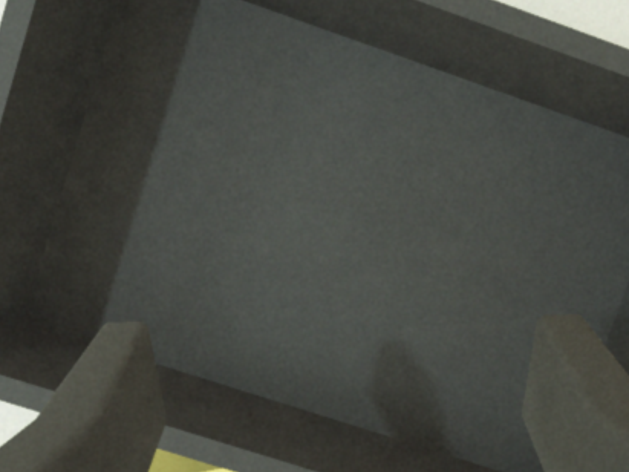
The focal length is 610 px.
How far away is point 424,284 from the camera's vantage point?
0.740 feet

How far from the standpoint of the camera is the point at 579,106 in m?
0.210

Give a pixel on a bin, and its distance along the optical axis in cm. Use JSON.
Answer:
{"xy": [338, 210], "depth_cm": 22.5}

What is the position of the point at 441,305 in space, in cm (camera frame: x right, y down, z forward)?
(4.8, 2.6, 22.6)

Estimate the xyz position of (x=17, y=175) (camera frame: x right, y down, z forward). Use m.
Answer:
(-0.089, -0.018, 0.188)

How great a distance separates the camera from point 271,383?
22.6cm

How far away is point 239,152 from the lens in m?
0.224

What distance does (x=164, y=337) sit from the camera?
225 millimetres

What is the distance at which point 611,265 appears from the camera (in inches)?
8.89

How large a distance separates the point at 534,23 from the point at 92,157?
153mm

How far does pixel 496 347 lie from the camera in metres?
0.226

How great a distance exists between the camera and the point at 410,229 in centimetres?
22.5

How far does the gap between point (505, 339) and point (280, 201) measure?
99 mm
